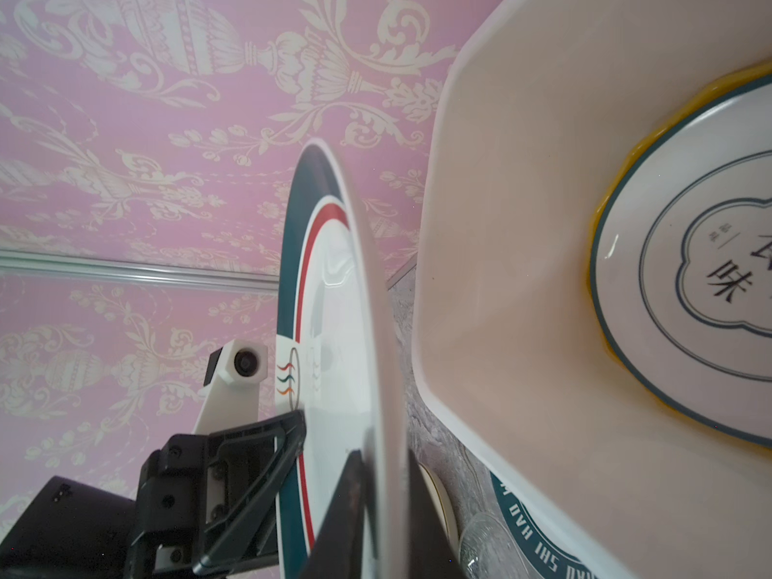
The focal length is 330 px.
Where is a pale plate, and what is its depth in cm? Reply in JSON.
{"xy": [718, 254], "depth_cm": 19.6}
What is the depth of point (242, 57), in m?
0.320
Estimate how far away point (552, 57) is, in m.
0.183
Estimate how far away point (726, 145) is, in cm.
19.3
